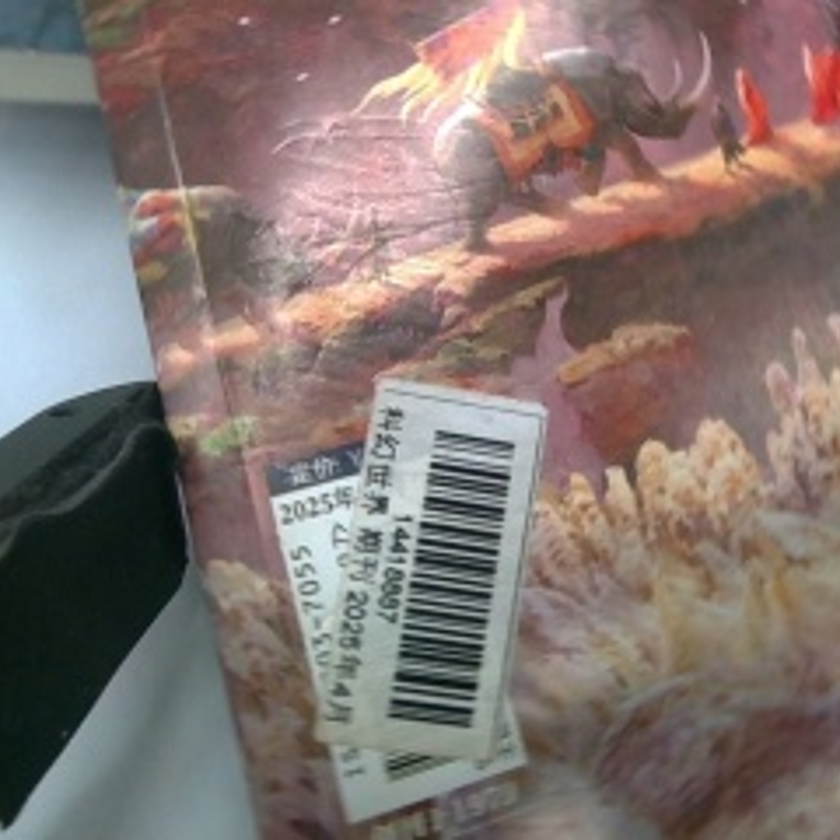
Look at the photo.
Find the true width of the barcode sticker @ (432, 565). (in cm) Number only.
1.8
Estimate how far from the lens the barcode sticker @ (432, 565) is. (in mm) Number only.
82
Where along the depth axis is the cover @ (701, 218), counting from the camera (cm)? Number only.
9.3
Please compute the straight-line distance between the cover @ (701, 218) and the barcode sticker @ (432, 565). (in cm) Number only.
5.3
